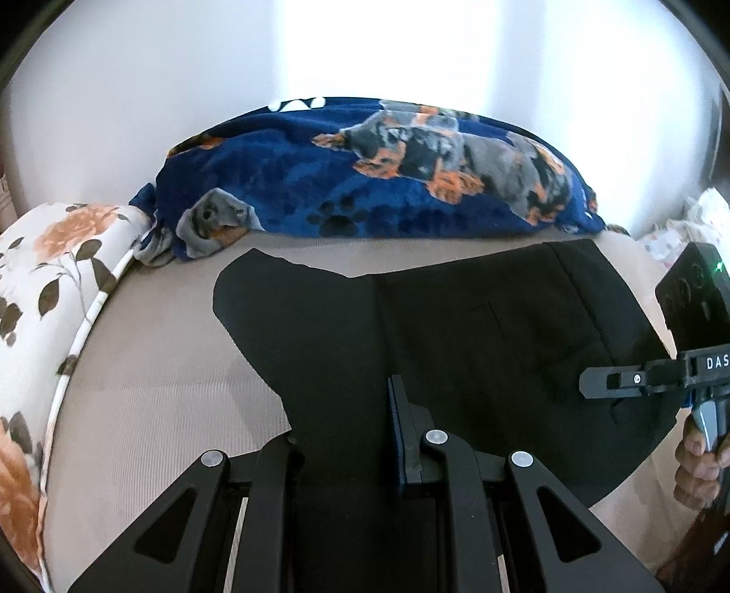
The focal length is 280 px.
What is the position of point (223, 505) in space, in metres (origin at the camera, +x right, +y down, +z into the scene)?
(-0.037, 0.054, 0.052)

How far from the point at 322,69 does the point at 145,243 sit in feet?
1.250

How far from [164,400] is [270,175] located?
10.87 inches

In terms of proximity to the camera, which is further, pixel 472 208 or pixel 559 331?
pixel 472 208

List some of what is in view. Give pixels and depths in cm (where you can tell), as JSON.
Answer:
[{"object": "beige bed", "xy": [171, 379], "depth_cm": 21.3}, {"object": "floral pillow", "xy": [38, 292]}, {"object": "navy dog-print blanket", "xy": [373, 181], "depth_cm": 33.4}]

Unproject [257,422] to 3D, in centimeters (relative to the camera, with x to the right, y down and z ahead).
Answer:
(-8.4, 9.8, 19.5)

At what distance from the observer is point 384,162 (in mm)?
330

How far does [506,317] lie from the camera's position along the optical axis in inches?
7.05

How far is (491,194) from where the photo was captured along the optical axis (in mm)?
353

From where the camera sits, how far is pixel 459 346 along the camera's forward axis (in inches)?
6.45

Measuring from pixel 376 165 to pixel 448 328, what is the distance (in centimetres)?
24.4

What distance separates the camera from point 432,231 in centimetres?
38.4

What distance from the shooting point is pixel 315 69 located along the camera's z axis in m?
0.336

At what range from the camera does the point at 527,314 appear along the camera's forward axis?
0.179 meters

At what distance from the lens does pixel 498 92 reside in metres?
0.383

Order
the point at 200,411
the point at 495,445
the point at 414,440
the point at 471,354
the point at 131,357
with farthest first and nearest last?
the point at 131,357
the point at 200,411
the point at 471,354
the point at 495,445
the point at 414,440

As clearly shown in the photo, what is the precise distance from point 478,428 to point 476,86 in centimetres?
53.0

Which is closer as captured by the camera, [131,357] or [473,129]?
[131,357]
